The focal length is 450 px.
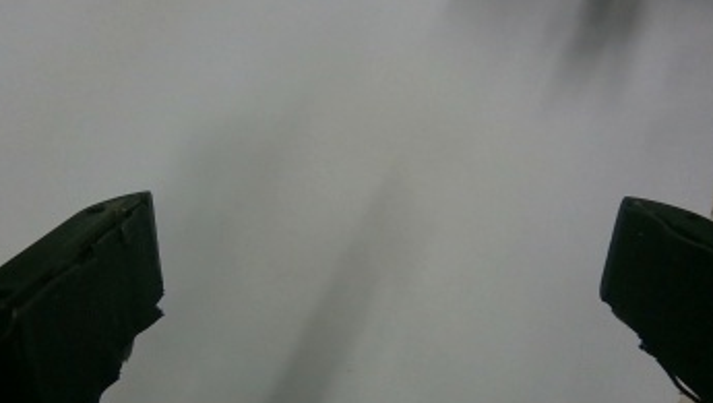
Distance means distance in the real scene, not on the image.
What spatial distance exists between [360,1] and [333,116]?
9.0 centimetres

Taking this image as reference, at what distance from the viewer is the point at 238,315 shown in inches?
8.45

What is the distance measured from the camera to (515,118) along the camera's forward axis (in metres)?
0.271

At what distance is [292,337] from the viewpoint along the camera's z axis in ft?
0.700

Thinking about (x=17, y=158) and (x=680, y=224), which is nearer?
(x=680, y=224)

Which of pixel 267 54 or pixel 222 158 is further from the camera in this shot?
pixel 267 54

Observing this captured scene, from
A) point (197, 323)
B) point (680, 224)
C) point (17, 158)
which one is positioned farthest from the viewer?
point (17, 158)

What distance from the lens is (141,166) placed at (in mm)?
237

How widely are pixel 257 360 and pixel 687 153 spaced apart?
0.274 meters

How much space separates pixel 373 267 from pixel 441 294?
37 mm

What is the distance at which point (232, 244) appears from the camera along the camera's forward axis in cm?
22.7

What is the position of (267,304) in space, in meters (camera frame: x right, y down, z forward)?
(-0.043, 0.050, 0.218)

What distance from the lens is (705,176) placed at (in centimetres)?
27.1

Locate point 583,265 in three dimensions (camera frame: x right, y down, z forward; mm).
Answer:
(121, 34, 243)

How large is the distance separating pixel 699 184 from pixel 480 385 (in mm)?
180

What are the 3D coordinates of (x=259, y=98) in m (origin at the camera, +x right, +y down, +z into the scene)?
(-0.057, -0.060, 0.259)

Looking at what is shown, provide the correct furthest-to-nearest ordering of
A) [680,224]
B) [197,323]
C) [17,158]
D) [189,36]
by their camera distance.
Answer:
[189,36] → [17,158] → [197,323] → [680,224]

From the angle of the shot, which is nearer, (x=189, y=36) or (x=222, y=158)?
(x=222, y=158)

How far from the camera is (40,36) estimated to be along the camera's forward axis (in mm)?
260

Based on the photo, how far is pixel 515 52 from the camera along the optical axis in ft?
0.948

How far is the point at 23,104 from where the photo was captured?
24.3cm

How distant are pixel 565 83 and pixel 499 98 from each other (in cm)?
4.7

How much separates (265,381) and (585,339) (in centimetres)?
15.9
